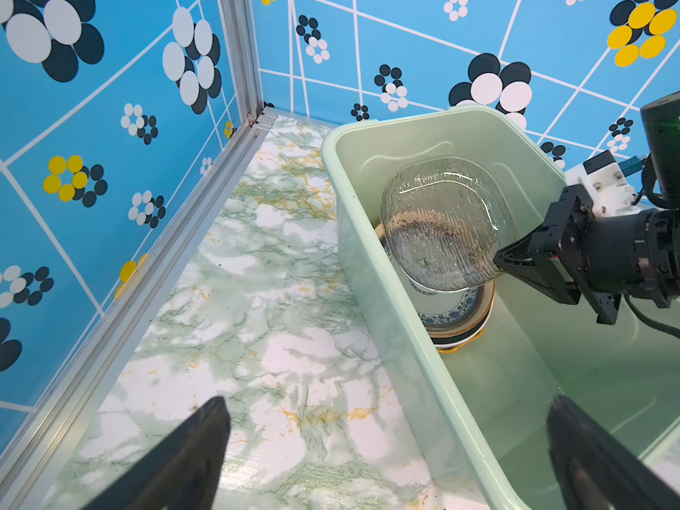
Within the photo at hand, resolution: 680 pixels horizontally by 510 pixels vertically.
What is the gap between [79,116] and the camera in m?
0.362

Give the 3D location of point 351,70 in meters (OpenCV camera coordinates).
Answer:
(0.025, -0.321, 0.582)

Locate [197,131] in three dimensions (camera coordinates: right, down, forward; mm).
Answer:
(-229, -191, 554)

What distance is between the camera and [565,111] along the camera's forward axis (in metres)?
0.539

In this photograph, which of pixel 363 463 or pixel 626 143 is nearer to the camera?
pixel 363 463

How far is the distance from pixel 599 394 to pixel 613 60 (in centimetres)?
48.9

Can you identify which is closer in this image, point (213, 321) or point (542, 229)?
point (542, 229)

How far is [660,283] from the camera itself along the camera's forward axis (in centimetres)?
18.9

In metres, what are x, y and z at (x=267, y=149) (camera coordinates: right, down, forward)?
(-0.127, -0.181, 0.598)

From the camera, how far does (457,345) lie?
40.0 cm

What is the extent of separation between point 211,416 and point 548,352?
1.451 feet

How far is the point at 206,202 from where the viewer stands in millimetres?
550

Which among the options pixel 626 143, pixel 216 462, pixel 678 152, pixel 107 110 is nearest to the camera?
pixel 216 462

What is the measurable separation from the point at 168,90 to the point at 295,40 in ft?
0.769

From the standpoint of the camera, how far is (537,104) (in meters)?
0.543

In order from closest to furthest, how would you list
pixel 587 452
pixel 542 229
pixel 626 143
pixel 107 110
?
pixel 587 452
pixel 542 229
pixel 107 110
pixel 626 143

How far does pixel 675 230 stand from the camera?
0.177 meters

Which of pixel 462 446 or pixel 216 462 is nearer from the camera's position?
pixel 216 462

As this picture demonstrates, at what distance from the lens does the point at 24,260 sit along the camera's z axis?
354 millimetres

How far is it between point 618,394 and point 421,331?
25.1cm

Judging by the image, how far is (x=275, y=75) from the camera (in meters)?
0.628

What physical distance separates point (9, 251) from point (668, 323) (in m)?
0.603

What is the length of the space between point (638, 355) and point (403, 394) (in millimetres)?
241
